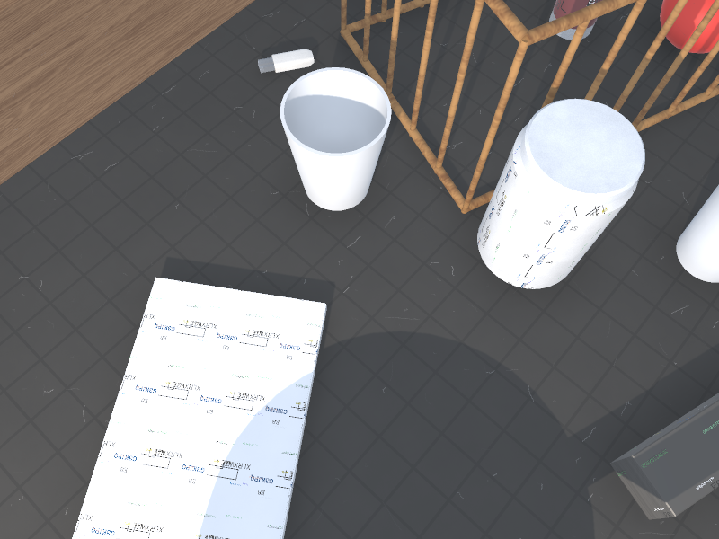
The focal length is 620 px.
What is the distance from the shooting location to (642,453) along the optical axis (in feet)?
1.457

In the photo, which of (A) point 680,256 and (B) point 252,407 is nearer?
(B) point 252,407

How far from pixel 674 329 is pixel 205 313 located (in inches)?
15.60

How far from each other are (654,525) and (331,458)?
0.247 metres

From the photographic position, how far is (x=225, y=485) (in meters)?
0.454

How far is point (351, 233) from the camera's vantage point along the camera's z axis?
0.560m

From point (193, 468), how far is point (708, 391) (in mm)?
414

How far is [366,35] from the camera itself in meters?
0.600

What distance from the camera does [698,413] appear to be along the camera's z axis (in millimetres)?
457

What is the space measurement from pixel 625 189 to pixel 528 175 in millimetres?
63

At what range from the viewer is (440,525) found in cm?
45.9

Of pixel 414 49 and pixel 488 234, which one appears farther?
pixel 414 49

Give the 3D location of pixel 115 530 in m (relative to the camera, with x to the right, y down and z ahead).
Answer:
(-0.173, 0.185, 0.439)

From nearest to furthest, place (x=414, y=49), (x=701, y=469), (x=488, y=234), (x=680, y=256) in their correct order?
1. (x=701, y=469)
2. (x=488, y=234)
3. (x=680, y=256)
4. (x=414, y=49)

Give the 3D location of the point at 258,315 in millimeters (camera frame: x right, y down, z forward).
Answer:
(-83, 38, 509)

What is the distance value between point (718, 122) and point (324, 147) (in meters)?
0.397

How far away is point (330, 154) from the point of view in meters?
0.469

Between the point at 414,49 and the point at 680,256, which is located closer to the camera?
the point at 680,256

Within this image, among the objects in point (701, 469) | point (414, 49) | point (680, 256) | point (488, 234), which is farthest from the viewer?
point (414, 49)

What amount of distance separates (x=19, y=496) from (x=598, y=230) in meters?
0.469

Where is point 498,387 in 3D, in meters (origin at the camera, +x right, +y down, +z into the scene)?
(0.113, 0.096, 0.504)

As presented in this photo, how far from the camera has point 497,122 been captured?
0.450 m

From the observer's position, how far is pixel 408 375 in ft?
1.660
